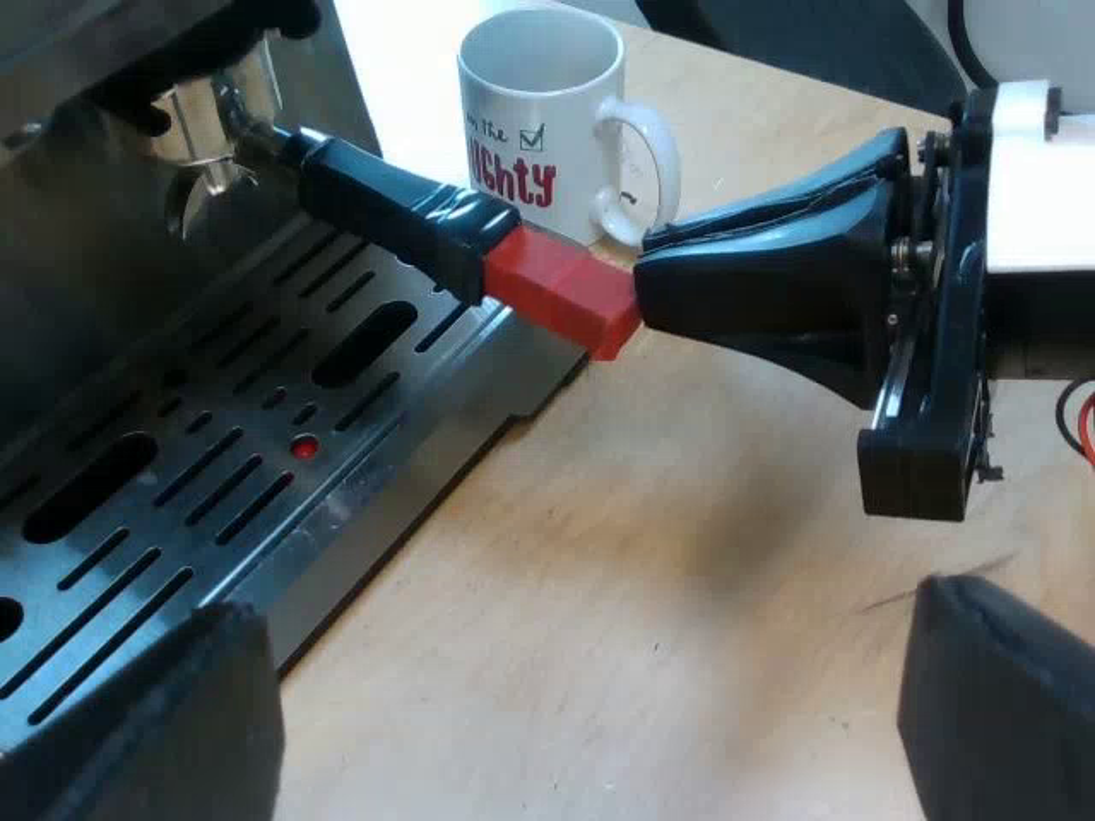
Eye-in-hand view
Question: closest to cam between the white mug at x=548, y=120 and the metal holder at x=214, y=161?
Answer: Looks like the metal holder.

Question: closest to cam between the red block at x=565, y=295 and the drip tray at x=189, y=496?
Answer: Looks like the red block.

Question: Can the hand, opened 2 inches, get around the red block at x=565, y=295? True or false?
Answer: True

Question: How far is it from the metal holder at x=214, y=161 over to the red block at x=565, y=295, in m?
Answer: About 0.13 meters, straight-line.

